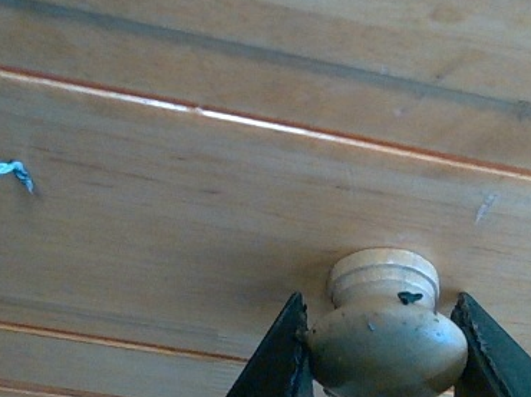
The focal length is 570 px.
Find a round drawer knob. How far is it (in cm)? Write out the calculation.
Position in the image: (386, 353)
Edges: (310, 359), (435, 309)
Apparent size = sqrt((435 - 310)**2 + (359 - 309)**2) = 135 px
Real size ~ 1.9 cm
Distance = focal length * real size / apparent size = 570 * 1.9 / 135 = 8.0 cm
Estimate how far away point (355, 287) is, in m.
0.089
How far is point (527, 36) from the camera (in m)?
0.067
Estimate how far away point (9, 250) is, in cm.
9.7
